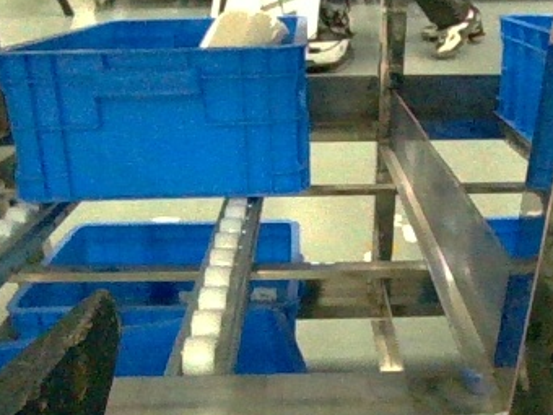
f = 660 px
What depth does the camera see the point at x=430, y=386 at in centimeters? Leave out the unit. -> 43.2
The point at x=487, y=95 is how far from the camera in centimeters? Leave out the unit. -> 106.6
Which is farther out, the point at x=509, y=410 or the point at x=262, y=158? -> point at x=262, y=158
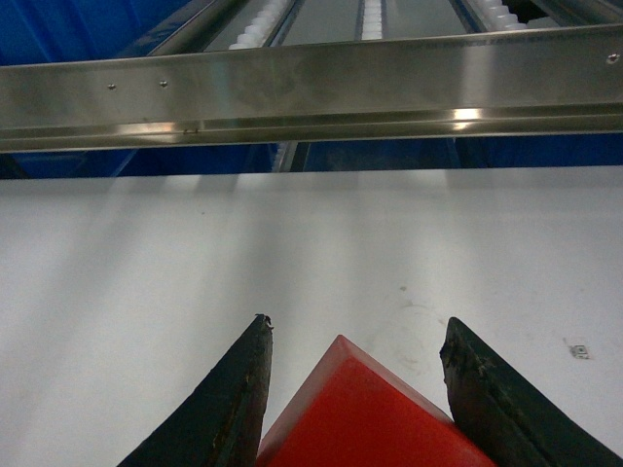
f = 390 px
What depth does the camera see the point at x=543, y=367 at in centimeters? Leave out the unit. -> 33.2
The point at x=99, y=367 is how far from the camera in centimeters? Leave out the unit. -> 37.8
